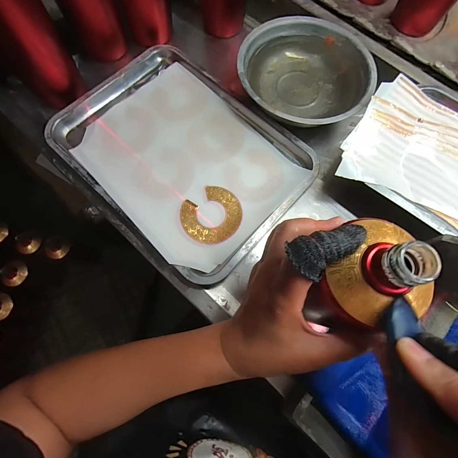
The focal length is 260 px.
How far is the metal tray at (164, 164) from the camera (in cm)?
38.7
